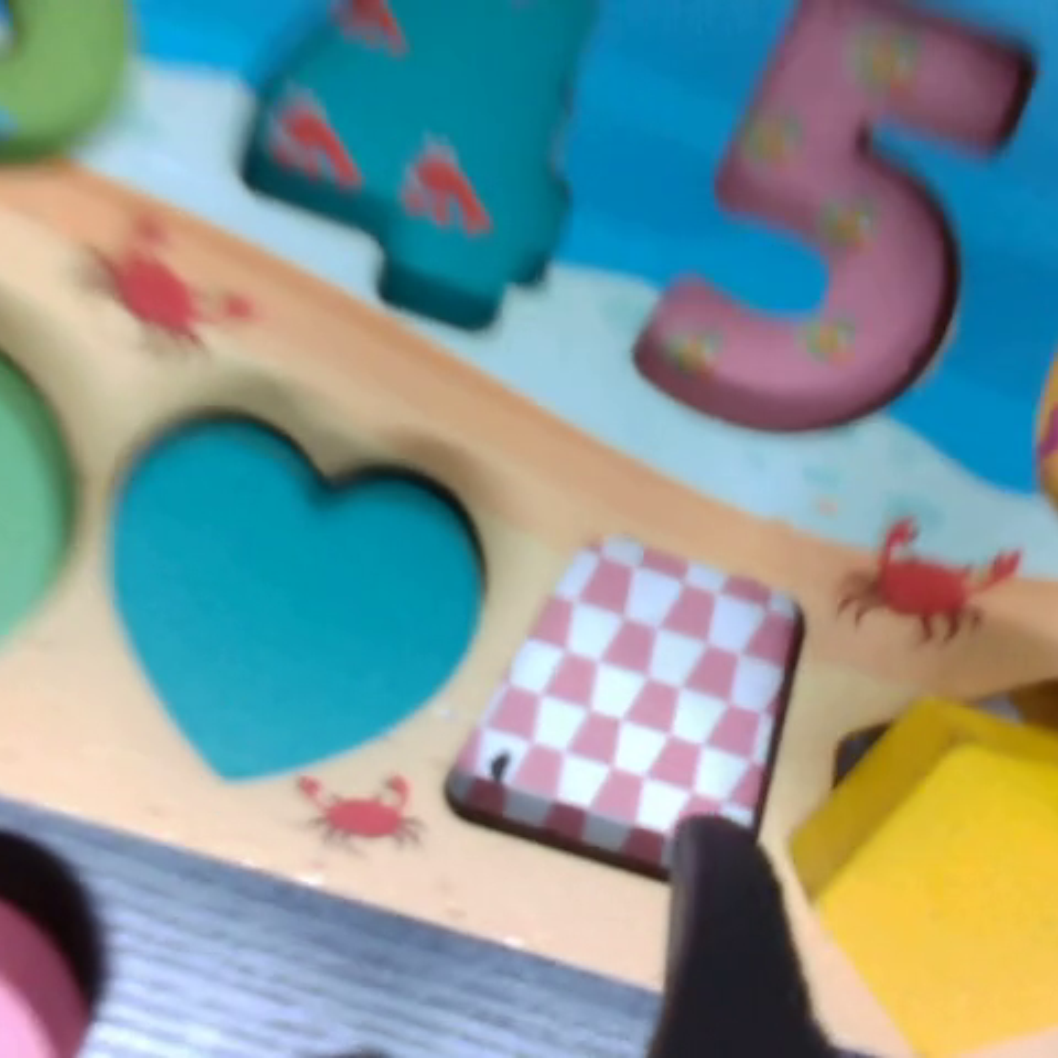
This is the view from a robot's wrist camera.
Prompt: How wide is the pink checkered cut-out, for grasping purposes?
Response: 0.03 metres.

